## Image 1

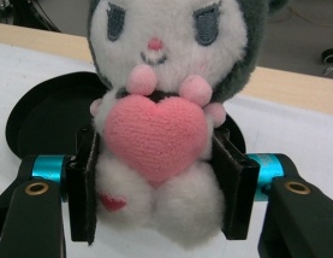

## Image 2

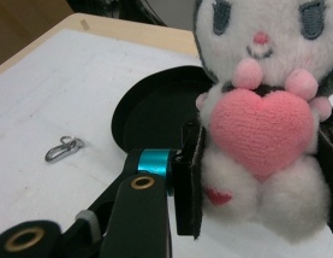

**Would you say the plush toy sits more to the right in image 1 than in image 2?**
No

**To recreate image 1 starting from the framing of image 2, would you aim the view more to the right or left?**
Right

